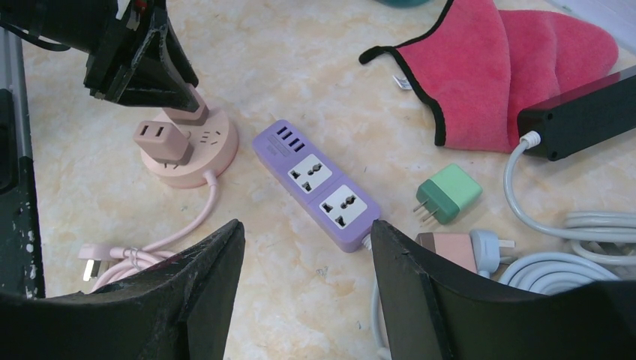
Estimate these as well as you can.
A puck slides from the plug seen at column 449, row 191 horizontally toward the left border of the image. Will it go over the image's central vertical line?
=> yes
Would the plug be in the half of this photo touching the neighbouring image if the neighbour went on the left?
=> no
